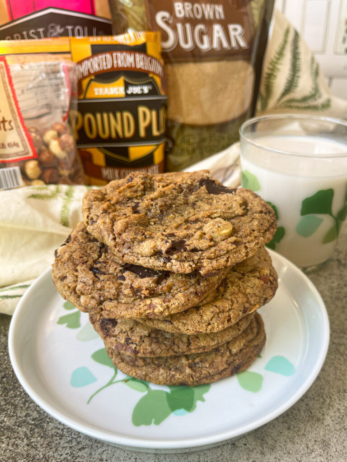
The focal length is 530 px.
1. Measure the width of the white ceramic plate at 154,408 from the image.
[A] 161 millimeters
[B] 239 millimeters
A
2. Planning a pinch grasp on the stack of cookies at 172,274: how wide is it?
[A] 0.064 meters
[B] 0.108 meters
B
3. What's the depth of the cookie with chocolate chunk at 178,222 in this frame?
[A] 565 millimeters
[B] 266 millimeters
B
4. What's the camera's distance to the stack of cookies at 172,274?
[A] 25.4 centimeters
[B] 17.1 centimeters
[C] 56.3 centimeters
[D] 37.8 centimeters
A
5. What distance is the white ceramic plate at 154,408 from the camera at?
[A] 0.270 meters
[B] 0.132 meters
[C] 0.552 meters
A
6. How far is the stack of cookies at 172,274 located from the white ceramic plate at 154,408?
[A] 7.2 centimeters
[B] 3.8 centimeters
A
